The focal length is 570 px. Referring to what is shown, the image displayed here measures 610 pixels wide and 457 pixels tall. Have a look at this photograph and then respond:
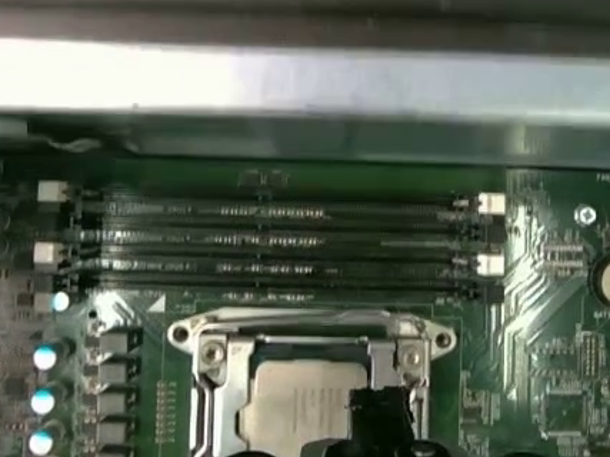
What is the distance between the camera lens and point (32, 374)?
0.210m

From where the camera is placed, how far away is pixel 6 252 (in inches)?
8.23

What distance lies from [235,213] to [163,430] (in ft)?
0.266

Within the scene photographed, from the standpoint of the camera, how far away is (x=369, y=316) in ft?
0.668

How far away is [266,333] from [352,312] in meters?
0.031

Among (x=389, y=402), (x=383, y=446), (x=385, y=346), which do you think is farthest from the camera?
(x=385, y=346)

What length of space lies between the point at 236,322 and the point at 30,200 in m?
0.086

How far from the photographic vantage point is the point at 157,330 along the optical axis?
0.209 m

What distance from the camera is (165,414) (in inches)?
8.23

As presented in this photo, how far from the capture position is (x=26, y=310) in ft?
0.690

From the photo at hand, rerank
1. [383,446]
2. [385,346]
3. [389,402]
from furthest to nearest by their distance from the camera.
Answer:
[385,346]
[389,402]
[383,446]

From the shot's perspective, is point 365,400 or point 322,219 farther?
point 322,219

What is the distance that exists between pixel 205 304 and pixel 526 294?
0.117 metres

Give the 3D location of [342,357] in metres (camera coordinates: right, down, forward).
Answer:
(0.013, 0.045, 0.201)

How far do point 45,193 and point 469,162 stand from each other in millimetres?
145

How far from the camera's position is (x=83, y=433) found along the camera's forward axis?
0.688 ft

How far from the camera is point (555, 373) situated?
20.5 centimetres

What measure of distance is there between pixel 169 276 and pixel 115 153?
0.155 ft

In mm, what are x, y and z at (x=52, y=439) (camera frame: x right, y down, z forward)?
(-86, 72, 205)

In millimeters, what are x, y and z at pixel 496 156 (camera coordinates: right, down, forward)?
(62, -23, 178)

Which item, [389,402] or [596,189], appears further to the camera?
[596,189]

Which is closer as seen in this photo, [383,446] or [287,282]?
[383,446]

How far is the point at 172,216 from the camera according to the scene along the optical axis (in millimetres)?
206
